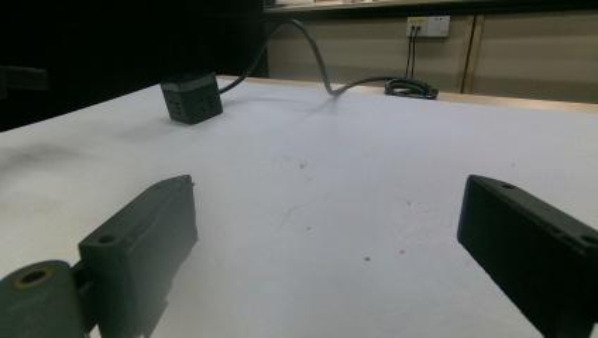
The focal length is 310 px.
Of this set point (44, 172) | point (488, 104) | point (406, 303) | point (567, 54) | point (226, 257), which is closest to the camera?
point (406, 303)

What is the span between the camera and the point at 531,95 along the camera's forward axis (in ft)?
4.053

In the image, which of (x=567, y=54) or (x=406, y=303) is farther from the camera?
(x=567, y=54)

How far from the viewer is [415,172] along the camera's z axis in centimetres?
26.1

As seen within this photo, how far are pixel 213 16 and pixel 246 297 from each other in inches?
58.12

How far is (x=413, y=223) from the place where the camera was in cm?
20.6

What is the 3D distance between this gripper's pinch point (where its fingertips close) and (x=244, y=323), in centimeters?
9.1

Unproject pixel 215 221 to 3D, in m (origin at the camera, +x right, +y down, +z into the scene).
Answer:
(-0.062, 0.040, 0.228)

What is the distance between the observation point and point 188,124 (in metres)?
0.408

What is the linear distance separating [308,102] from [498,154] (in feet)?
0.822

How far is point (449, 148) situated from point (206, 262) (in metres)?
0.237

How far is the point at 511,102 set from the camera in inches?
16.24

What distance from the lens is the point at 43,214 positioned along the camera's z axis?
10.05 inches

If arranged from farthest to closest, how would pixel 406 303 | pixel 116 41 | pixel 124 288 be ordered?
pixel 116 41, pixel 406 303, pixel 124 288

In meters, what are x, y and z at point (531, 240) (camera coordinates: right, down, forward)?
(0.053, 0.016, 0.070)

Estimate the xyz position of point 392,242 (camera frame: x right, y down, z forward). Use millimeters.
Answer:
(59, 47, 193)

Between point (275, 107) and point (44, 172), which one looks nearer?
point (44, 172)

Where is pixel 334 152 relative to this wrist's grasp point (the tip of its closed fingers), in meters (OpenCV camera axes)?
(0.027, -0.022, 0.191)

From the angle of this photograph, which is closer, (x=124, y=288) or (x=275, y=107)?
(x=124, y=288)

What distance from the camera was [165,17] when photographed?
3.497 ft

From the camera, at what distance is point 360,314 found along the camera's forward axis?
153 millimetres

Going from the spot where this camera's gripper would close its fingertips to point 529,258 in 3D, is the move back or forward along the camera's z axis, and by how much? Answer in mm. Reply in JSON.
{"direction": "back", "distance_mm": 42}

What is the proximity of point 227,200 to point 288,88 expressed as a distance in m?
0.316

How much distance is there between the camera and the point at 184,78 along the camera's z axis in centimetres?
39.7

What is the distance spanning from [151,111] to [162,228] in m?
0.458

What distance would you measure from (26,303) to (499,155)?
31.7cm

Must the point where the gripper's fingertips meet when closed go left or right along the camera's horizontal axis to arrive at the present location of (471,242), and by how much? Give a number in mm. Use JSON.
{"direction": "right", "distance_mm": 43}
